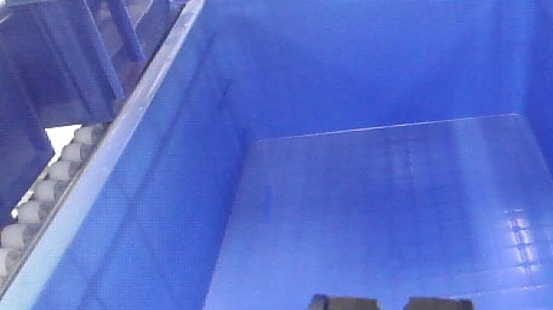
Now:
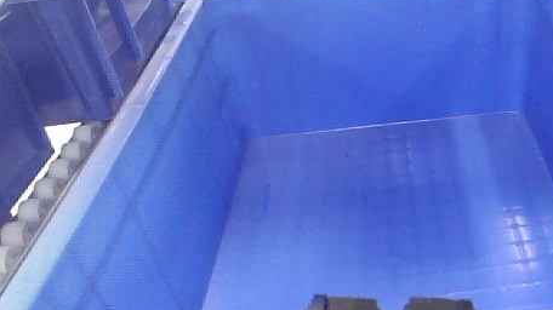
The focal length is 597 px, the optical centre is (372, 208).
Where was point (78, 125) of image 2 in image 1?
[79, 127]
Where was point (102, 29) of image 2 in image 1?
[103, 31]
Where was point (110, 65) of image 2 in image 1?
[112, 68]
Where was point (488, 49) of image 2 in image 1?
[489, 51]
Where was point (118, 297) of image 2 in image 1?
[118, 300]
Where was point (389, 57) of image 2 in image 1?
[391, 59]
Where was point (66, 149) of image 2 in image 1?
[66, 151]
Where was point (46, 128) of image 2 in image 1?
[47, 130]
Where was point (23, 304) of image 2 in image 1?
[23, 308]
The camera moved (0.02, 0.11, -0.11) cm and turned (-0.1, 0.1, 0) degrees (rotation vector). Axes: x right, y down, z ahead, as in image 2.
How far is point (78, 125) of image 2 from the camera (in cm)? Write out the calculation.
Match in image 1: (79, 127)
Lens distortion: small
Corrected for the turn = (79, 127) rotated by (0.1, -0.1, 0) degrees = (78, 126)
Shift in y = 126 - 125 = 1 px, too small to triangulate
Estimated depth ≈ 73.0 cm
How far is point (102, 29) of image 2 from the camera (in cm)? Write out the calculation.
Match in image 1: (103, 31)
Lens distortion: small
Corrected for the turn = (103, 31) rotated by (0.1, -0.1, 0) degrees = (102, 30)
Shift in y = 30 - 29 = 1 px, too small to triangulate
Estimated depth ≈ 73.0 cm
